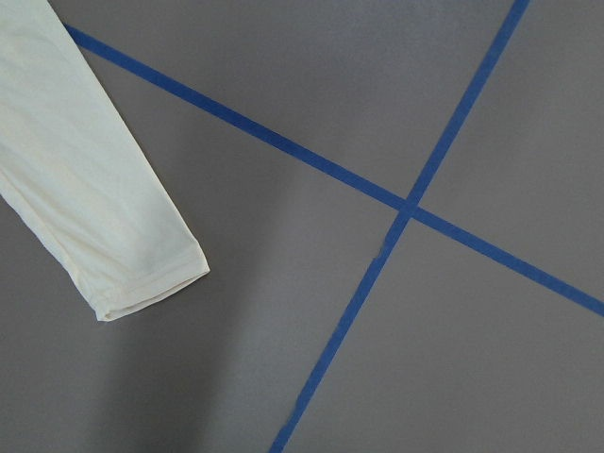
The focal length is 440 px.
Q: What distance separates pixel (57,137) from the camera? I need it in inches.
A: 13.2 in
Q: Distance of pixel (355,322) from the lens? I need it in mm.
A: 347 mm
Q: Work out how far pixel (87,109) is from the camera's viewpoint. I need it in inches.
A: 13.1 in
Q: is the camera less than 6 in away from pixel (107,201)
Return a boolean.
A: False
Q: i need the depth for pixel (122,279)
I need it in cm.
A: 33.9 cm
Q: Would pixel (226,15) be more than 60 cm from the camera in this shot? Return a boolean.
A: False
